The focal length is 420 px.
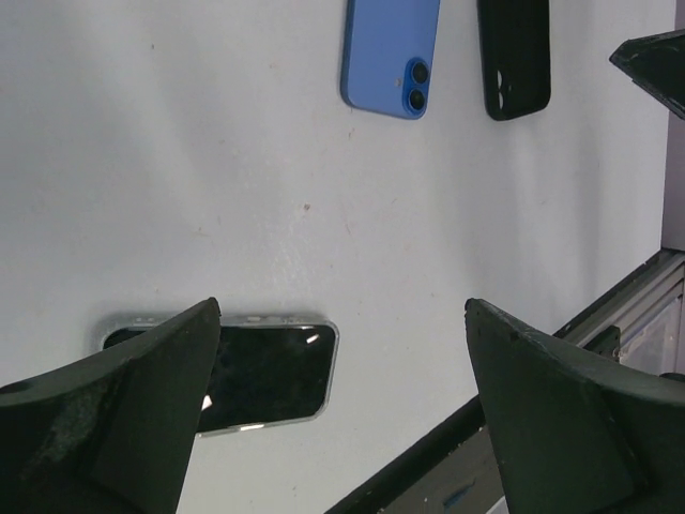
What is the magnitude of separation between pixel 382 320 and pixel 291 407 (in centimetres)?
9.7

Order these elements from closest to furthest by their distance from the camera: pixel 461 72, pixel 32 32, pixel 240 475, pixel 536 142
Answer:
pixel 32 32
pixel 240 475
pixel 461 72
pixel 536 142

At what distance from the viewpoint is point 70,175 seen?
0.661 ft

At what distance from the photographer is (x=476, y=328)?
136 mm

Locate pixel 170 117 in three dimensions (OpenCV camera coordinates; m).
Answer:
(-0.093, -0.076, 0.221)

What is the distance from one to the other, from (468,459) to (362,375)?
0.633 feet

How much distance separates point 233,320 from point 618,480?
8.90 inches

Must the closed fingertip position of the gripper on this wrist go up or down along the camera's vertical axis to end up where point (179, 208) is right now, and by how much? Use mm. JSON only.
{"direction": "up", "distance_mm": 47}

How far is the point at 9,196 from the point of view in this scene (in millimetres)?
190

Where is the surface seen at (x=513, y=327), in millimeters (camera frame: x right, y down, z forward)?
(45, 18, 112)

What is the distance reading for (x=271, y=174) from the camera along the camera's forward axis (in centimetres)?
25.8

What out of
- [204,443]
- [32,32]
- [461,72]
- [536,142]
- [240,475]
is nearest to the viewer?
[32,32]

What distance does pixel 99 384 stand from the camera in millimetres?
79

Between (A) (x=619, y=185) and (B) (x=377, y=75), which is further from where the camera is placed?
(A) (x=619, y=185)

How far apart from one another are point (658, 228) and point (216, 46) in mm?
638

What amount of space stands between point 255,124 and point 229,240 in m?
0.07

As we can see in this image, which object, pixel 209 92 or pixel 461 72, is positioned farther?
pixel 461 72

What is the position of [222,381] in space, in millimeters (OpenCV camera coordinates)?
(-79, 77, 264)

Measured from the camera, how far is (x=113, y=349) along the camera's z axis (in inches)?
3.91

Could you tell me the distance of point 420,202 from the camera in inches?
13.05

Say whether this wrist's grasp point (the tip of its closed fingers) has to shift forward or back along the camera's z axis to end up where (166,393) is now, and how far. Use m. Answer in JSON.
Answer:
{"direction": "back", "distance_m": 0.044}

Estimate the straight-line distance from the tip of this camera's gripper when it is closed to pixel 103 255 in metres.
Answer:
0.14

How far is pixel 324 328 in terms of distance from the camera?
295 millimetres

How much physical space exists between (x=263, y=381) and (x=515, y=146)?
11.72 inches

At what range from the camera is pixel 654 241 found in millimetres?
592

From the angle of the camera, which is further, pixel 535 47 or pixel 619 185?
pixel 619 185

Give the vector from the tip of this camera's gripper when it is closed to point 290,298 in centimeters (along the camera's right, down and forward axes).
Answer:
(-3.6, 0.8, 13.5)
